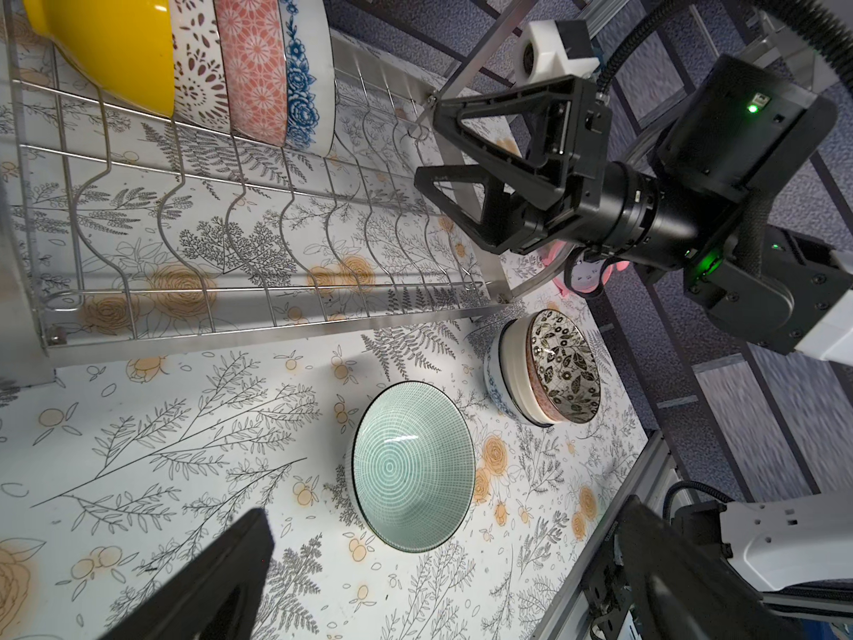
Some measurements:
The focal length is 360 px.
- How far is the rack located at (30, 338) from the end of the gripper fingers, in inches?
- 7.4 inches
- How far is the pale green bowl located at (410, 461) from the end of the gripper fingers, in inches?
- 9.1 inches
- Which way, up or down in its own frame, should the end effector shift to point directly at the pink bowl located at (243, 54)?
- up
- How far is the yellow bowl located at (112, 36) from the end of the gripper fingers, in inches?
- 11.1 inches
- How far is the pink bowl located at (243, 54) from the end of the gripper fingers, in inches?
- 10.9 inches
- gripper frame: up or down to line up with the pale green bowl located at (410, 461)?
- down
